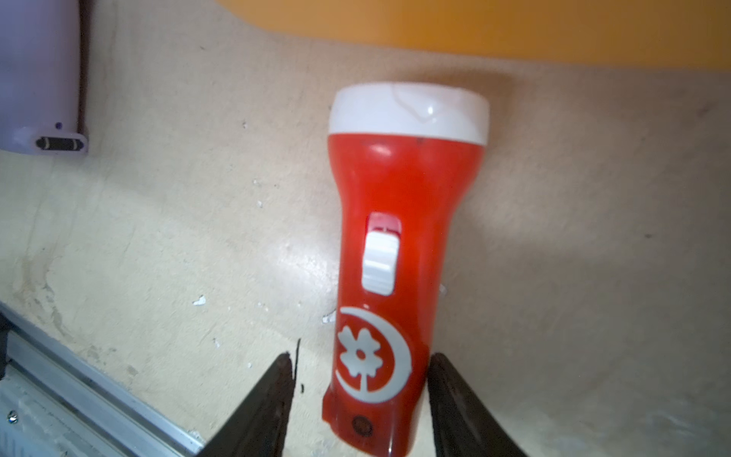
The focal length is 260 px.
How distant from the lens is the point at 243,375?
14.4 cm

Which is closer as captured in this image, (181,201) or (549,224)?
(549,224)

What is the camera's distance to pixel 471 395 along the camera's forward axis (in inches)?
2.90

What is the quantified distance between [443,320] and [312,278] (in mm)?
63

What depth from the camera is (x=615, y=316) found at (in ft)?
0.310

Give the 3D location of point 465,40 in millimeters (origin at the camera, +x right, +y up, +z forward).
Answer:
(40, 66, 97)

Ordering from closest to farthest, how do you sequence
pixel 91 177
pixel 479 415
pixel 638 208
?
pixel 479 415
pixel 638 208
pixel 91 177

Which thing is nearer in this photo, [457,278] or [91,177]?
[457,278]

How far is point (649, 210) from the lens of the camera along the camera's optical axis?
0.089 metres

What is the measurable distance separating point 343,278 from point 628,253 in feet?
0.335

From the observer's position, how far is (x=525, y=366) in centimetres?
10.4

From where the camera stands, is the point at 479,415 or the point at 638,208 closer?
the point at 479,415

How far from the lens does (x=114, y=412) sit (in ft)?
0.588

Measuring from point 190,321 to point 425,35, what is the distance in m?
0.182

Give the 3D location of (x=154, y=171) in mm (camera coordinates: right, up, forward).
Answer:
(-119, 30, 147)

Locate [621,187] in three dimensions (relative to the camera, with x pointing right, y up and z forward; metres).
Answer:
(0.092, 0.013, 0.090)

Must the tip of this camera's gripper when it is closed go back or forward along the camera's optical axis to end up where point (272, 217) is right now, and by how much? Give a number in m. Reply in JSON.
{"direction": "forward", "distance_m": 0.034}

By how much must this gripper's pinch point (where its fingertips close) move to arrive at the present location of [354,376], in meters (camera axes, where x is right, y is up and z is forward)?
(-0.003, 0.004, -0.009)

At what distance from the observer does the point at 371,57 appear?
0.357 feet

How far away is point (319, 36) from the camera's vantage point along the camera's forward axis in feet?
0.372

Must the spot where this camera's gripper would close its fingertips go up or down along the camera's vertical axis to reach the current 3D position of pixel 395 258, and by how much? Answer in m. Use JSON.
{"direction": "up", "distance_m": 0.042}

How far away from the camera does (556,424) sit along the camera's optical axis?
10.3 centimetres

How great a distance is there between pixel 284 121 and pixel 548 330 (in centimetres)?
14.1

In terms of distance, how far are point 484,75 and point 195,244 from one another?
0.527 ft

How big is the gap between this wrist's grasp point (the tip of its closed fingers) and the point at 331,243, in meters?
0.053

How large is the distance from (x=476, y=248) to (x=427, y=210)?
0.146ft

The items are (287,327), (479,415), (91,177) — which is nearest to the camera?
(479,415)
